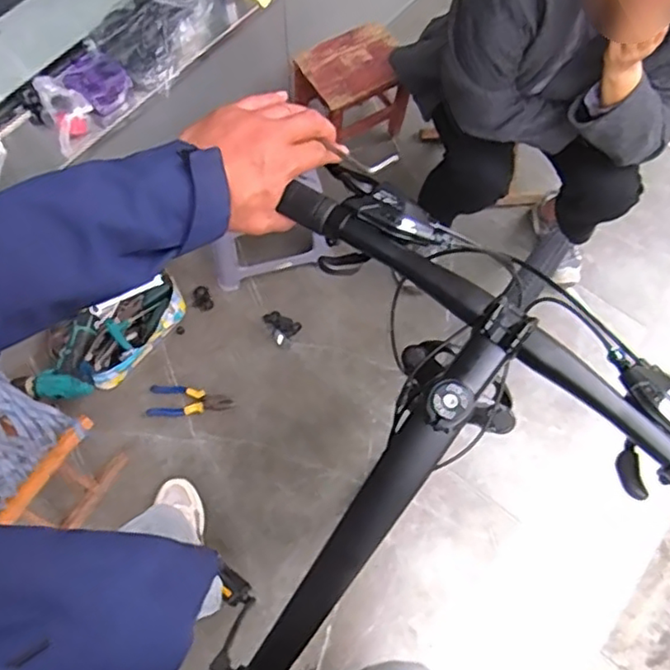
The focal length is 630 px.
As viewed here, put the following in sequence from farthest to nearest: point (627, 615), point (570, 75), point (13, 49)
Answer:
point (627, 615) → point (13, 49) → point (570, 75)

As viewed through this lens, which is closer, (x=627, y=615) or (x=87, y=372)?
(x=87, y=372)

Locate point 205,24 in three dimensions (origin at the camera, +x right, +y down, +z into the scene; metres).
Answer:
(-0.274, -0.656, 1.321)

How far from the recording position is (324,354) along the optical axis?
4.911ft

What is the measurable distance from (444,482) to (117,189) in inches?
43.46

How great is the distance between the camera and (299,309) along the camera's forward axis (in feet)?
4.98

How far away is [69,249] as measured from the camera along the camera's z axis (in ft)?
1.34

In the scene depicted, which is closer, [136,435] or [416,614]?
[416,614]

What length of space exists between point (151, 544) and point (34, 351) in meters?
1.08

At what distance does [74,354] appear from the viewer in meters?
1.37

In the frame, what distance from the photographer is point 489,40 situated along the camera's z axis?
99.6cm

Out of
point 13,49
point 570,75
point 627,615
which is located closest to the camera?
point 570,75

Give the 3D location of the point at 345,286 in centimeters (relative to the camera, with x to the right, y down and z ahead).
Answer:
(2.5, -11.6, 150.3)

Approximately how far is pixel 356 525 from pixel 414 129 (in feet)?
4.32

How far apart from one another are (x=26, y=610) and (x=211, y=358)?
1126mm

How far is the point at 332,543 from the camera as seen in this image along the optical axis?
65.1cm

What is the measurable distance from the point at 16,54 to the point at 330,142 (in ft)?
3.37

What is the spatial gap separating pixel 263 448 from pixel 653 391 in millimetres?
1033

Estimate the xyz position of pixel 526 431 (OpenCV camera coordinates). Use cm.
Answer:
(43.4, 21.8, 142.1)

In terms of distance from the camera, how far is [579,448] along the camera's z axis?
4.841 feet

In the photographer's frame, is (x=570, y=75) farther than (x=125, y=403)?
No

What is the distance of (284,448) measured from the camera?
1418 millimetres

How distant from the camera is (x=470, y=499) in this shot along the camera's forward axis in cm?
138.0
